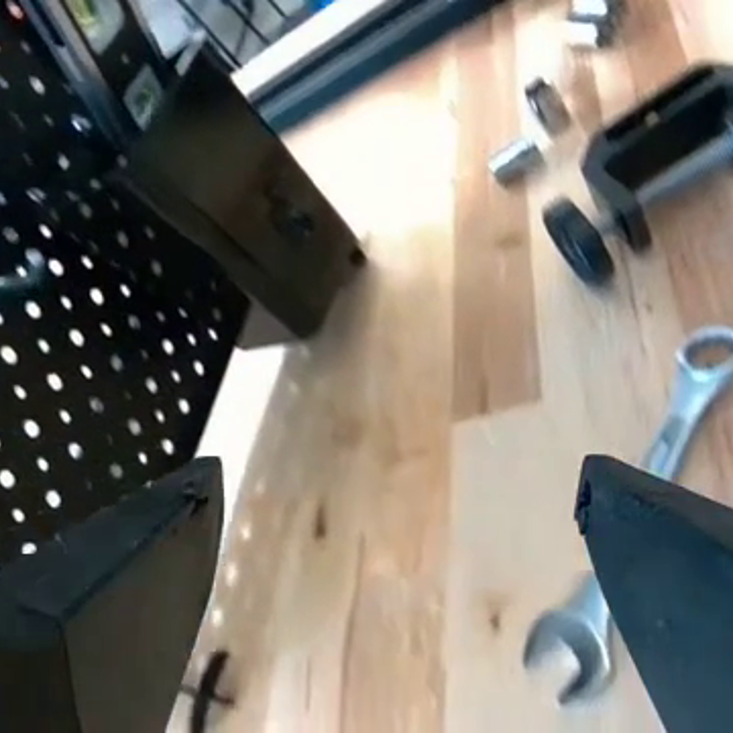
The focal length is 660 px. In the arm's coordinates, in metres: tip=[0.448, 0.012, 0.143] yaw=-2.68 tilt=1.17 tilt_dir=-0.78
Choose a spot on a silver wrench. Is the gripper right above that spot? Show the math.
Silver wrench: pixel (679, 430)
Where the gripper would land: (680, 688)
Error right in the picture: about 0.027 m
Error up in the picture: about 0.079 m
Picture right, in the arm's axes = (cos(yaw), sin(yaw)) = (cos(-2.68), sin(-2.68)) = (-0.895, -0.445)
Picture up, in the arm's axes = (-sin(yaw), cos(yaw)) = (0.445, -0.895)
Move = error right * picture right + error up * picture up = 0.027 * (-0.895, -0.445) + 0.079 * (0.445, -0.895) = (0.011, -0.083) m
New position = tip + move = (0.448, 0.012) + (0.011, -0.083) = (0.459, -0.071) m
Length of the move = sqrt(0.011^2 + (-0.083)^2) = 0.084 m
Lined up (within 0.02 m)? 0.084 >= 0.02, so no
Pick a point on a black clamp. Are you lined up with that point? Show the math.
Black clamp: pixel (681, 149)
Where the gripper would land: (680, 688)
Error right in the picture: about 0.071 m
Error up in the picture: about 0.194 m
Picture right, in the arm's axes = (cos(yaw), sin(yaw)) = (cos(-2.68), sin(-2.68)) = (-0.895, -0.445)
Picture up, in the arm's axes = (-sin(yaw), cos(yaw)) = (0.445, -0.895)
Move = error right * picture right + error up * picture up = 0.071 * (-0.895, -0.445) + 0.194 * (0.445, -0.895) = (0.023, -0.205) m
New position = tip + move = (0.448, 0.012) + (0.023, -0.205) = (0.471, -0.193) m
Length of the move = sqrt(0.023^2 + (-0.205)^2) = 0.206 m
Lined up (within 0.02 m)? 0.206 >= 0.02, so no
